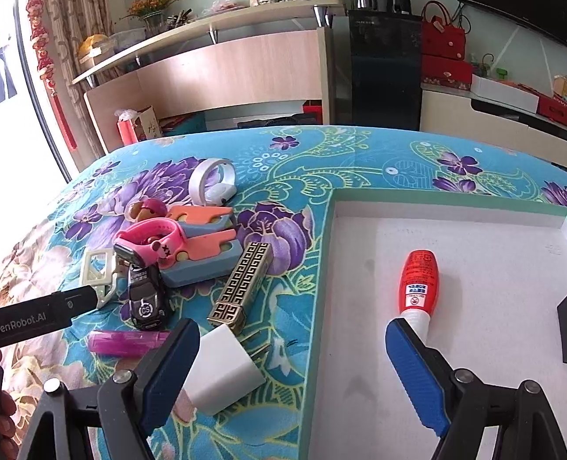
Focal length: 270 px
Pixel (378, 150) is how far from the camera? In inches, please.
Approximately 13.2 in

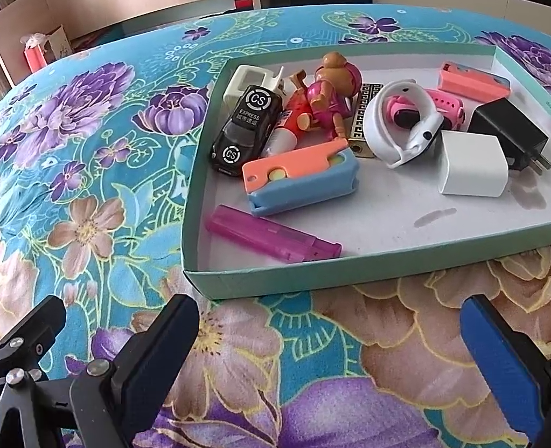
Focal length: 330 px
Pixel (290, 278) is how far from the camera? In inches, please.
Approximately 6.3 in

